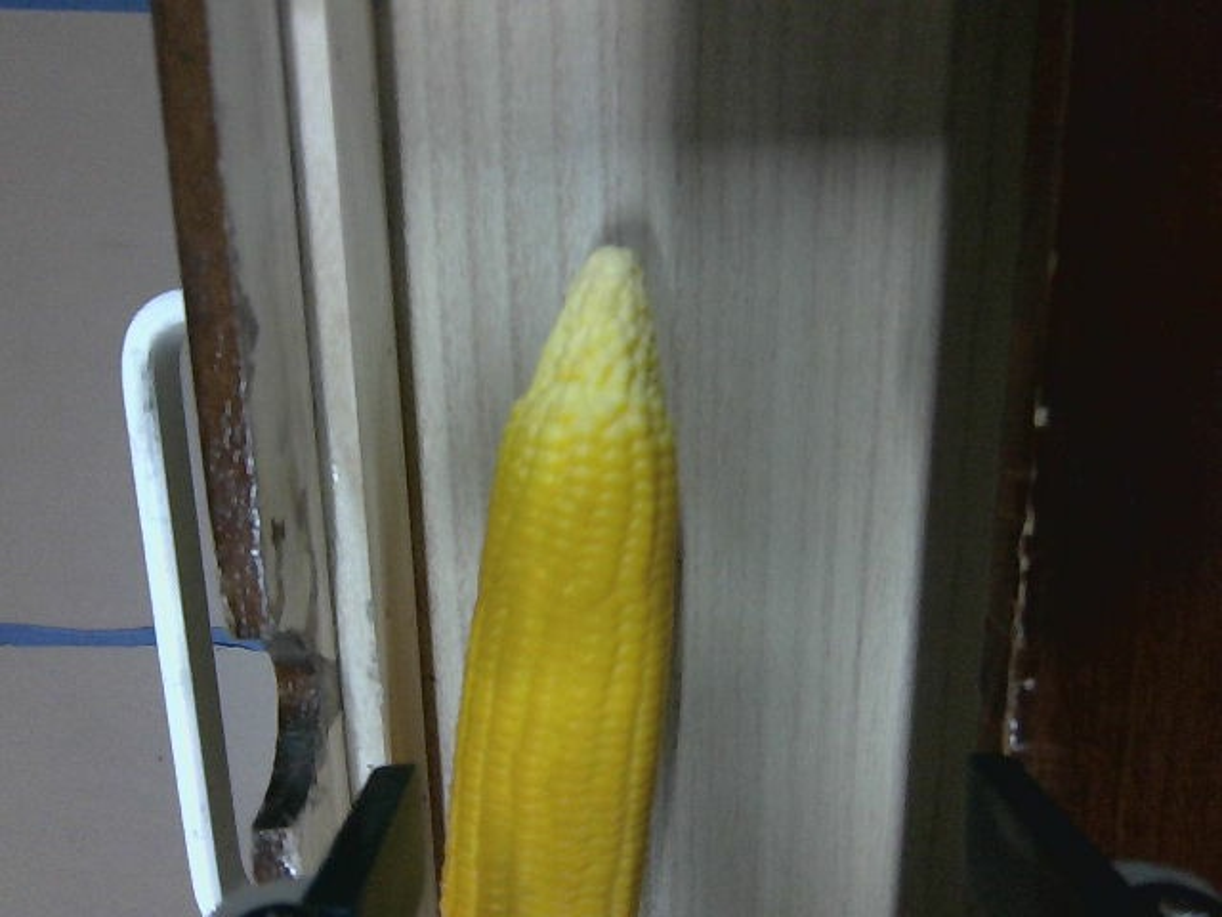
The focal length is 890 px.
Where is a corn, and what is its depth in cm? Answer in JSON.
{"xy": [575, 633], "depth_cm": 19.2}
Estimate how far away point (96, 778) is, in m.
0.37
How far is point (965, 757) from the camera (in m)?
0.18
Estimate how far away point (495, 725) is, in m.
0.20
